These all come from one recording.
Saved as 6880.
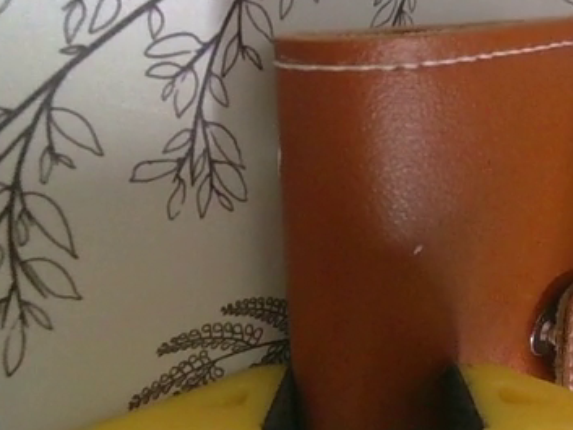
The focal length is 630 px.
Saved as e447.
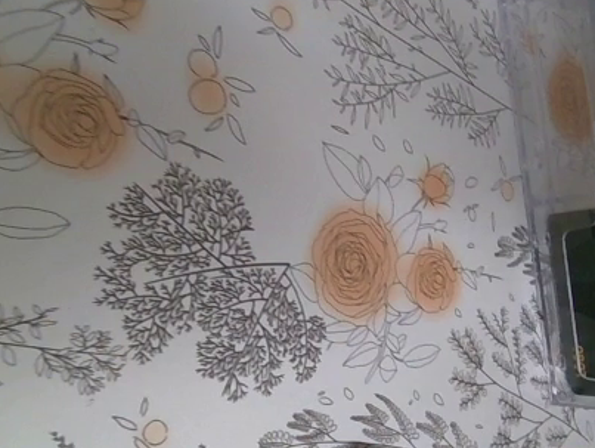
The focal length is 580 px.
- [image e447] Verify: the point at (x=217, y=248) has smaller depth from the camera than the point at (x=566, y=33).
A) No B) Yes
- B
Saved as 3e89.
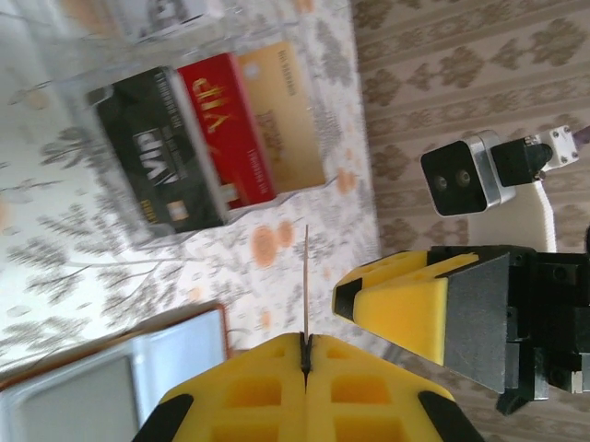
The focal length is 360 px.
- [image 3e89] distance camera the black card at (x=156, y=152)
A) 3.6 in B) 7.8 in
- B
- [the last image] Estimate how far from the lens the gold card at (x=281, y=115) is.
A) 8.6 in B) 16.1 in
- A
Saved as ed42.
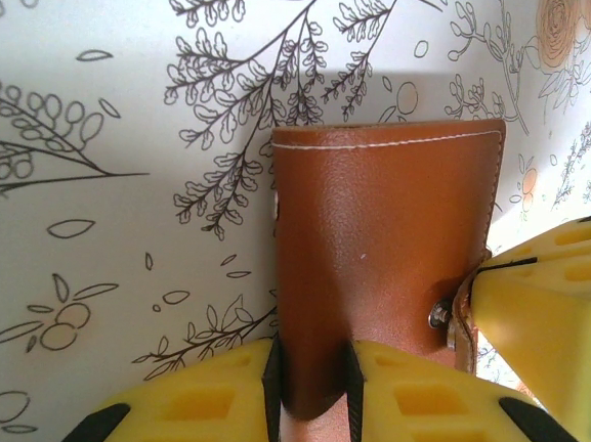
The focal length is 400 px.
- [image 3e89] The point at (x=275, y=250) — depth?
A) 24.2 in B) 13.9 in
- B
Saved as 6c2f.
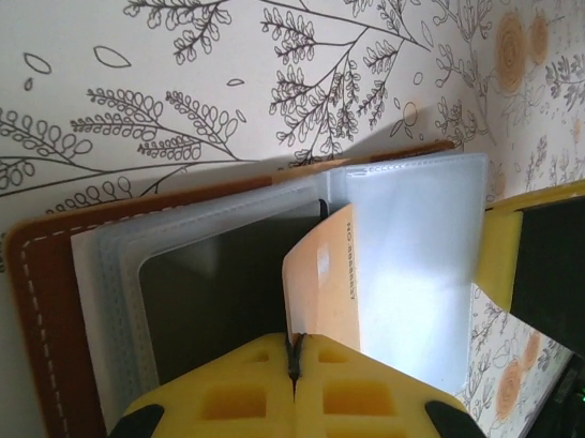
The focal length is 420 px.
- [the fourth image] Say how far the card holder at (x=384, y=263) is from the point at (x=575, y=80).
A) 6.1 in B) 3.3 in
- A
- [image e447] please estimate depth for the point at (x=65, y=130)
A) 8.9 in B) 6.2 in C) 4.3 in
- B
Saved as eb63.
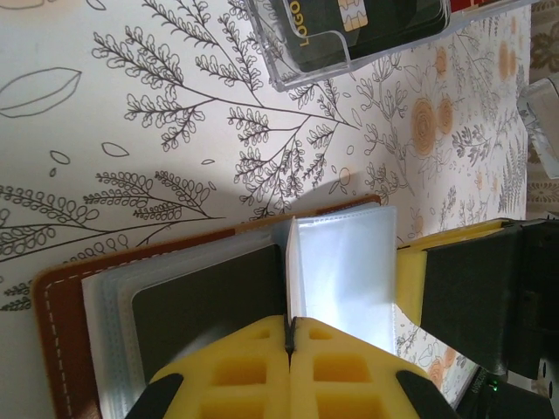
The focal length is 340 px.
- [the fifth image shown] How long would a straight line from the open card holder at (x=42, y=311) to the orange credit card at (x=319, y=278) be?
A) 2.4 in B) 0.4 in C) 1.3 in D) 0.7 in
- A
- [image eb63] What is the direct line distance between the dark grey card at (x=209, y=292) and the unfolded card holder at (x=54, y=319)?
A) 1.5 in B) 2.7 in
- A
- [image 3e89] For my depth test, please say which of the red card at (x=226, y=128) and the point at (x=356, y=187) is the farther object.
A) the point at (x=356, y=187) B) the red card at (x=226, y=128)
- A
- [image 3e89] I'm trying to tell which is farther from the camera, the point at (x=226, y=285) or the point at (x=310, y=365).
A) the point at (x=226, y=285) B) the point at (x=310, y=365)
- A
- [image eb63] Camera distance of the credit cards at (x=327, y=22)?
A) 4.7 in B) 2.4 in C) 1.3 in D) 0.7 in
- A
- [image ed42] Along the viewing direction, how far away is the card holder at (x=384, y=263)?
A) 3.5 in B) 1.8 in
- A
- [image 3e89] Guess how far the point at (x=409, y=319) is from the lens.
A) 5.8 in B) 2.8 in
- A
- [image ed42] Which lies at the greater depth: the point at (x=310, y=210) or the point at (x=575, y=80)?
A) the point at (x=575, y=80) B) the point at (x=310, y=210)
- A
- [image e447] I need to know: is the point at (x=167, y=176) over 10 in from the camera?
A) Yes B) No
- B
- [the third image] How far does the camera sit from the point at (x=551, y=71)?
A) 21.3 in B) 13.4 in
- A
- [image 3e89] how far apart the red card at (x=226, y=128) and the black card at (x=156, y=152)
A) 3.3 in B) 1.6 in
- B
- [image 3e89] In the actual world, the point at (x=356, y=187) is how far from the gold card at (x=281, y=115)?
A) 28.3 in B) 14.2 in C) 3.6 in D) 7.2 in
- B
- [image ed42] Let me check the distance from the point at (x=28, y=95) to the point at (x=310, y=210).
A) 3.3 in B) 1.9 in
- B
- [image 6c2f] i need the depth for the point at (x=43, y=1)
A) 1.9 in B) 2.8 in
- B
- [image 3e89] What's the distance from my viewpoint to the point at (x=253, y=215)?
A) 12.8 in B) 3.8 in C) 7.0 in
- A
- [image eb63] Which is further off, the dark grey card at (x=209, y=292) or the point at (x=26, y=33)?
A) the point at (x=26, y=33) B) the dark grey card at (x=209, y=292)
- B
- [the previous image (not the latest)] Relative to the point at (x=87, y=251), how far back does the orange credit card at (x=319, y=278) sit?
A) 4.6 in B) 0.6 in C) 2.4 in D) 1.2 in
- D
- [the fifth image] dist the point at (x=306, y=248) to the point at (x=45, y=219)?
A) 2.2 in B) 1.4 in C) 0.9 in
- A
